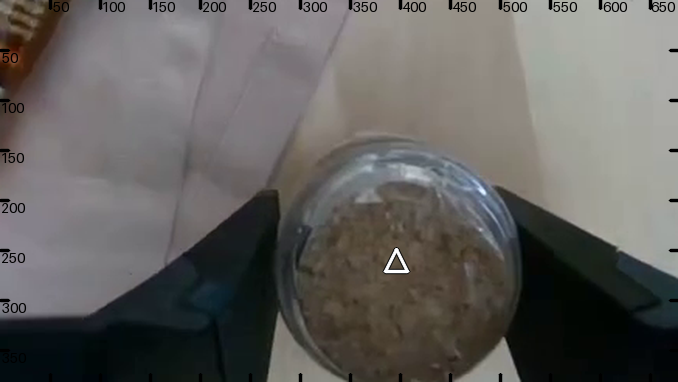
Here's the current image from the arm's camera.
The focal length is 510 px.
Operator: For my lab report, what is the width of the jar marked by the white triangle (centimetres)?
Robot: ~3.7 cm.
